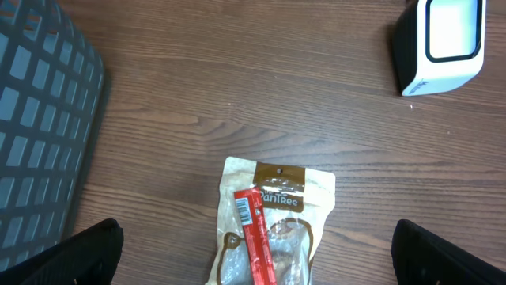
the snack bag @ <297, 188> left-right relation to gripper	Right
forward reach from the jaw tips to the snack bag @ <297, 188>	210 mm
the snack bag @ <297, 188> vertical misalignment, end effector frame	132 mm down
